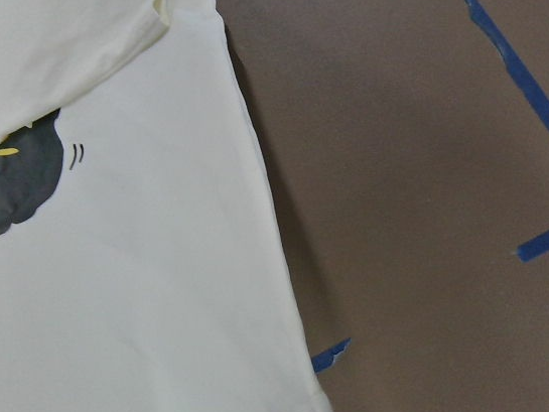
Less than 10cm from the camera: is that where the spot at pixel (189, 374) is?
no
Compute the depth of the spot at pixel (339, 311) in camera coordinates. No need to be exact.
30cm
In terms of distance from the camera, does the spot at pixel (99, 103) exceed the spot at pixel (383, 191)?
yes
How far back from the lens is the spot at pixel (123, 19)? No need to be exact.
34cm
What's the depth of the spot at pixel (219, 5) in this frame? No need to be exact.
34cm
